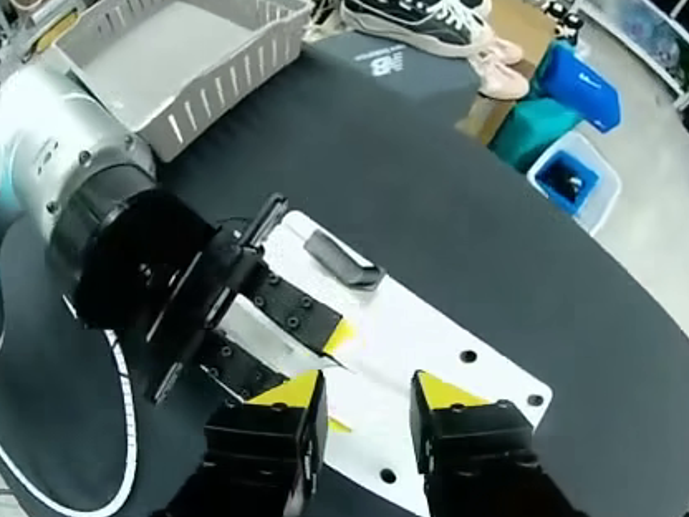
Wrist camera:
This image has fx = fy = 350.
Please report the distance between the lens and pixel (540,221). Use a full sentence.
The camera sees pixel (540,221) at a depth of 13.1 inches.

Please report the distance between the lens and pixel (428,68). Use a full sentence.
The camera sees pixel (428,68) at a depth of 22.0 inches.

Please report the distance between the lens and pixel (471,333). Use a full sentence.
The camera sees pixel (471,333) at a depth of 11.2 inches.

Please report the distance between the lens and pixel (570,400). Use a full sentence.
The camera sees pixel (570,400) at a depth of 10.7 inches.

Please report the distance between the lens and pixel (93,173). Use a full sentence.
The camera sees pixel (93,173) at a depth of 4.4 inches.

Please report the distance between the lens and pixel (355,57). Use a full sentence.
The camera sees pixel (355,57) at a depth of 21.7 inches.

